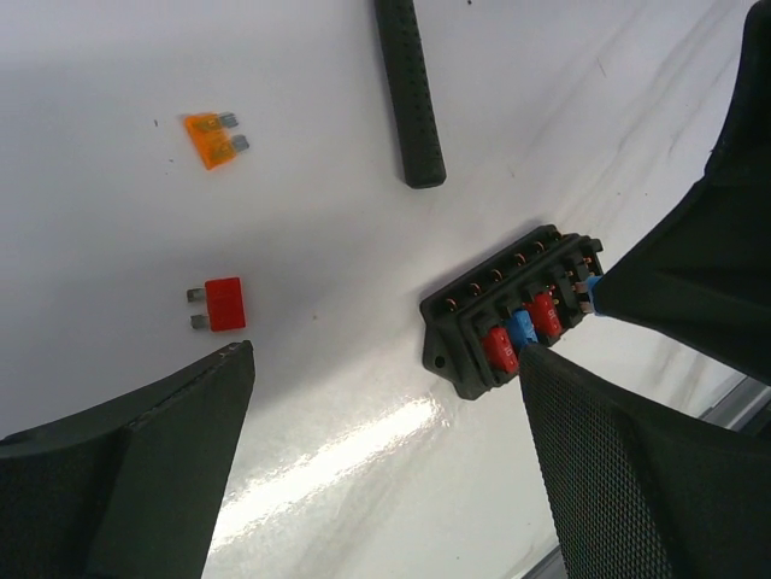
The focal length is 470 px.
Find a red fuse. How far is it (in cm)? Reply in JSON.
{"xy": [499, 350], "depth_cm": 19.4}
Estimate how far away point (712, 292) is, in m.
0.151
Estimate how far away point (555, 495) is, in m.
0.118
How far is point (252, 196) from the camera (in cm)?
18.2
